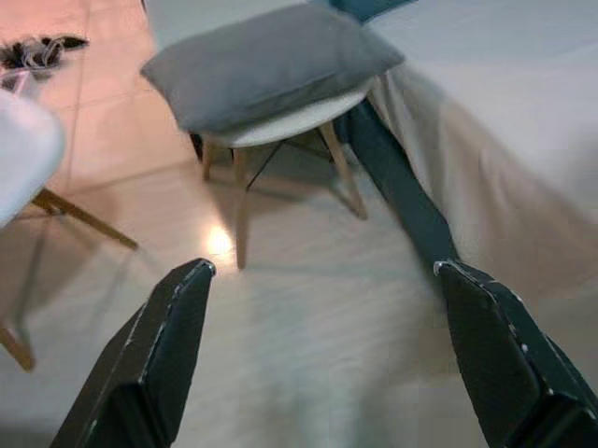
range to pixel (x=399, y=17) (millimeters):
776
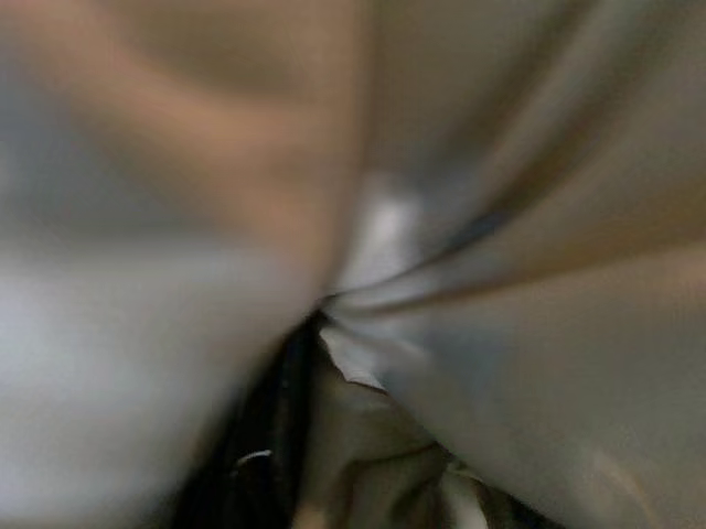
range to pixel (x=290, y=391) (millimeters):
70
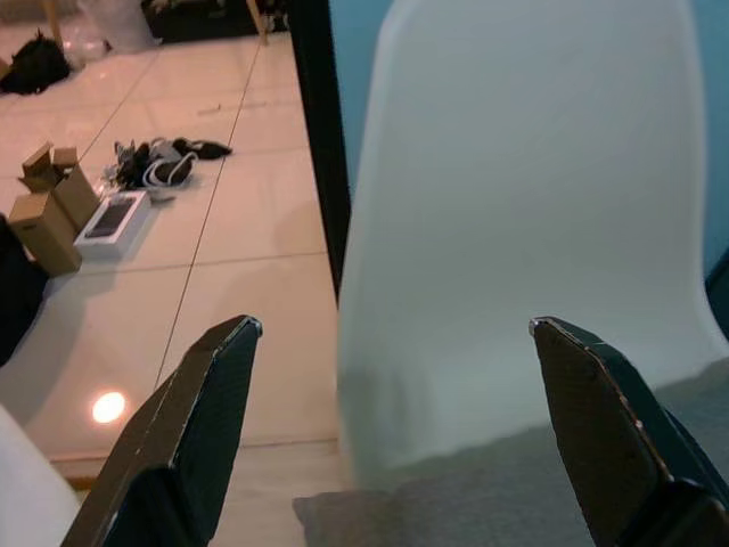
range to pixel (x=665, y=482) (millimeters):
64
